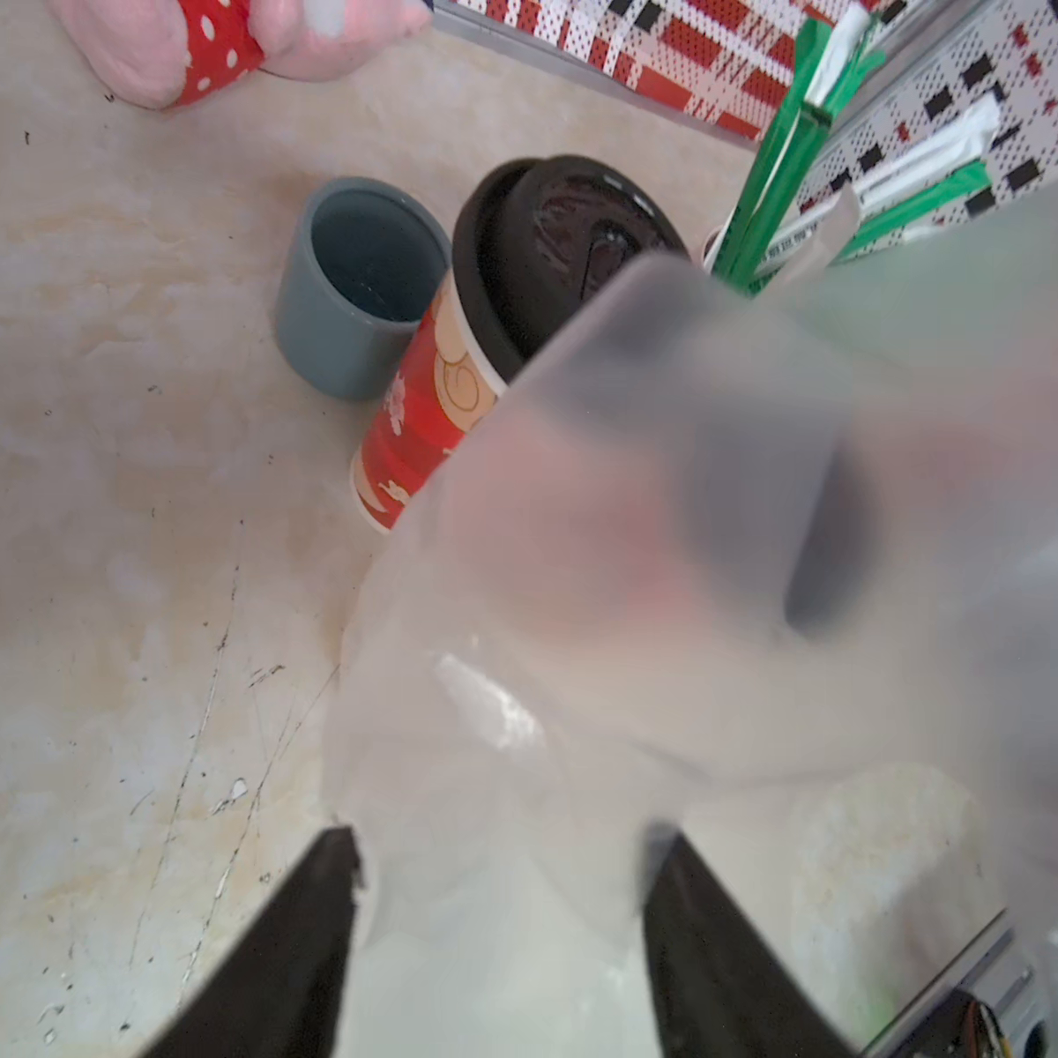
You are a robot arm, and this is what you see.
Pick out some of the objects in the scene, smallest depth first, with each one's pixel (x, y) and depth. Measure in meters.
- red paper coffee cup: [535, 241], 0.160 m
- green wrapped stick: [811, 130], 0.219 m
- gray cup: [366, 261], 0.308 m

